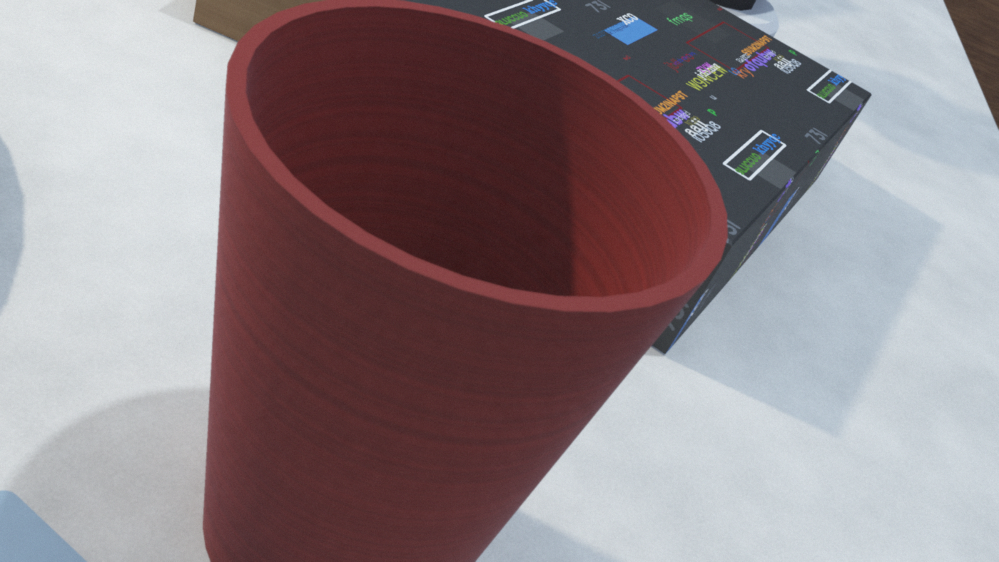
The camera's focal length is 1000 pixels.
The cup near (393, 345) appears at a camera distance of 14.1 centimetres.
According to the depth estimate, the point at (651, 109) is 19.2 centimetres from the camera.
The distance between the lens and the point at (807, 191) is 44.7 centimetres.
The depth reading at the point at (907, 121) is 55.7 centimetres.
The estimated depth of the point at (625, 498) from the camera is 26.8 centimetres.
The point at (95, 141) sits 30.7 centimetres from the camera.
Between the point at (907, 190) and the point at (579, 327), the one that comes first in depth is the point at (579, 327).
